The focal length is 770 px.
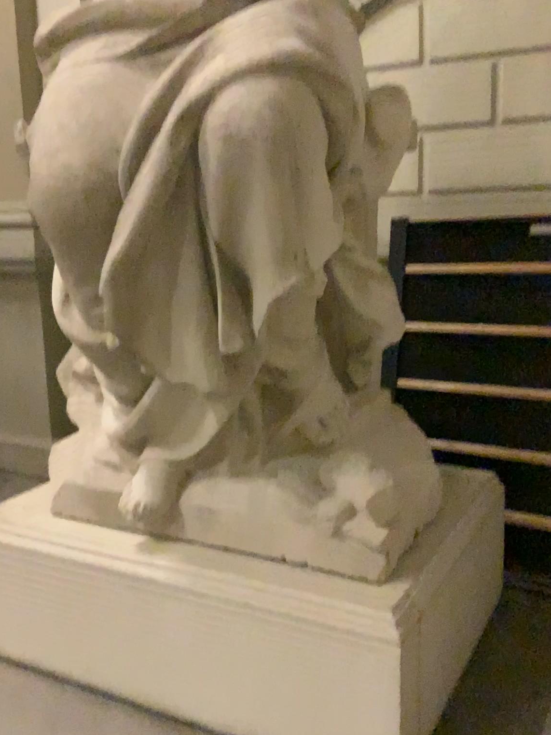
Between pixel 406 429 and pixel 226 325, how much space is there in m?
1.11

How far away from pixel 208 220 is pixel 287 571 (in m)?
1.03

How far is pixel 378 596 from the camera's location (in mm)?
2017

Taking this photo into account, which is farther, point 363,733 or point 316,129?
point 363,733

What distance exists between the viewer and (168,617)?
230 cm

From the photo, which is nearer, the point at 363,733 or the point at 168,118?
the point at 168,118

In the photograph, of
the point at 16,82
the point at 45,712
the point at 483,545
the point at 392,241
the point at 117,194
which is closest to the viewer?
the point at 117,194

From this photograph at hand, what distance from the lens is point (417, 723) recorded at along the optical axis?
212 cm

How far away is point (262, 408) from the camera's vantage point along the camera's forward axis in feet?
7.92

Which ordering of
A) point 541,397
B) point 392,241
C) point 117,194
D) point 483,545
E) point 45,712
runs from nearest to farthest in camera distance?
point 117,194, point 45,712, point 483,545, point 541,397, point 392,241

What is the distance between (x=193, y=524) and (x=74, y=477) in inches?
19.7

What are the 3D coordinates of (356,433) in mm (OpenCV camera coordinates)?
(239, 196, 2288)

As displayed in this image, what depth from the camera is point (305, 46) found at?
1.91m

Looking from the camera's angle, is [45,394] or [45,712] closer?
[45,712]

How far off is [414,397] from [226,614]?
58.0 inches

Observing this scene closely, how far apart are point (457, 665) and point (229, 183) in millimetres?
1718

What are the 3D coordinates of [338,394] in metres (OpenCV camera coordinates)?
(0.19, 0.08, 2.40)

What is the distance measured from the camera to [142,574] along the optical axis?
231cm

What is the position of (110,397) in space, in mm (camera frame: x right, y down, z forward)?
(-503, 91, 2348)

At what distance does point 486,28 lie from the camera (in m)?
3.45

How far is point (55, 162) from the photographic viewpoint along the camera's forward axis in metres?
1.89

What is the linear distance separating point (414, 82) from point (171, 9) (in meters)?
1.80

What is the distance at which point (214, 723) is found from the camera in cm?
226
